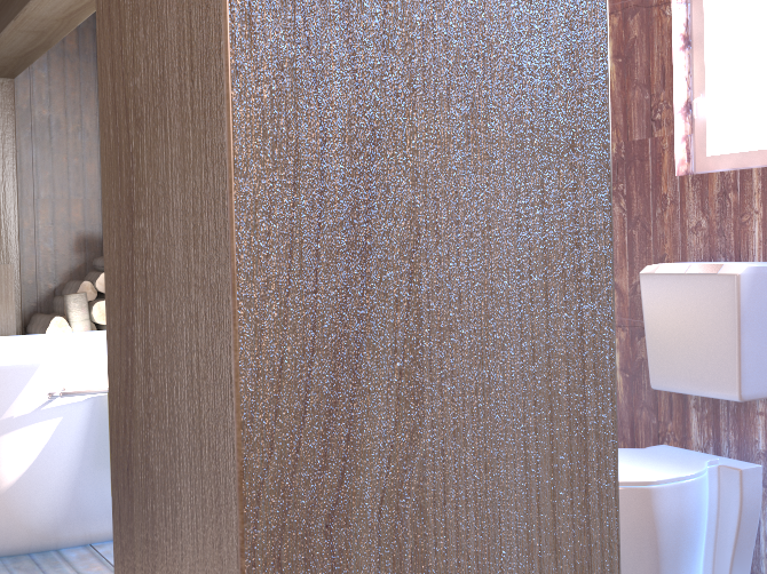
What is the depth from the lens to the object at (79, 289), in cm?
567.2
